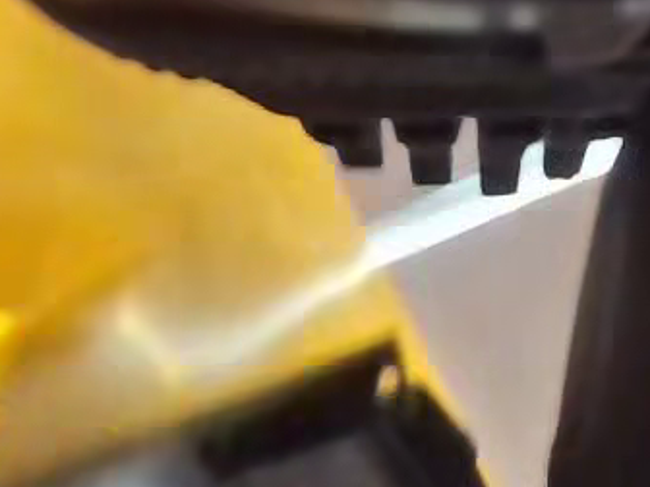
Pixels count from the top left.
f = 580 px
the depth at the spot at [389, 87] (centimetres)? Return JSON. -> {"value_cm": 6.5}
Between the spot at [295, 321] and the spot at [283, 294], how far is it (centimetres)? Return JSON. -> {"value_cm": 1.1}
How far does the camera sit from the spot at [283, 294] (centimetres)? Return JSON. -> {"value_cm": 22.5}
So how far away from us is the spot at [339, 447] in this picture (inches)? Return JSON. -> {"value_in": 4.8}
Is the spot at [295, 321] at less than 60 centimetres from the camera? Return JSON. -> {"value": true}
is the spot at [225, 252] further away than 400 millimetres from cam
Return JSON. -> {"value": false}
